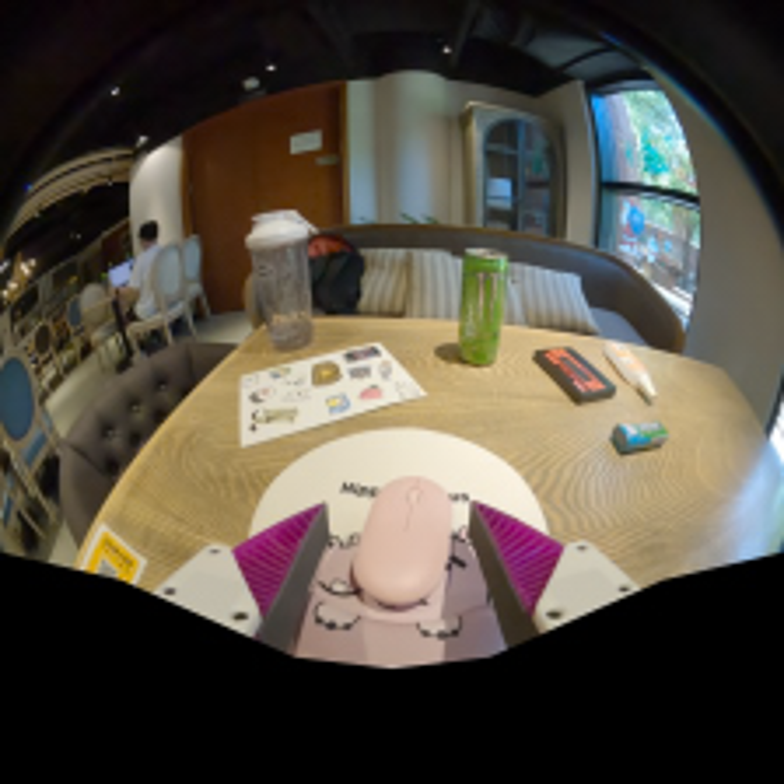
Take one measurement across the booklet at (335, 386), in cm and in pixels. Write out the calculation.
True size ≈ 21.6 cm
Edge pixels: (241, 412), (404, 369)
Size in the image = √((404 − 241)² + (412 − 369)²) = 169 px
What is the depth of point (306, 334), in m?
0.471
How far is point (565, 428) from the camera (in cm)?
29.8
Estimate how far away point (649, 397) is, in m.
0.323
